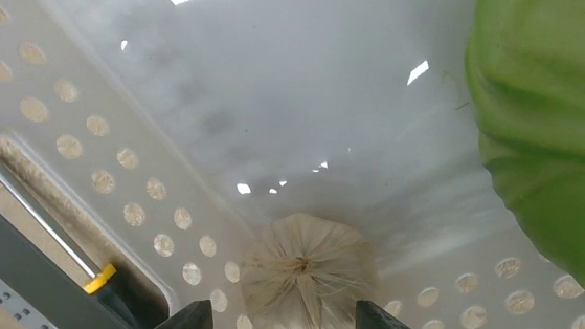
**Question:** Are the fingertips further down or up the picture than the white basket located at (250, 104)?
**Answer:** In the picture, the fingertips appear further down.

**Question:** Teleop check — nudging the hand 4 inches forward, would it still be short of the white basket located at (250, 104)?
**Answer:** no

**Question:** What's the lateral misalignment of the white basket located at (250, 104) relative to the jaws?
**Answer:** From here, 0.4 inches left.

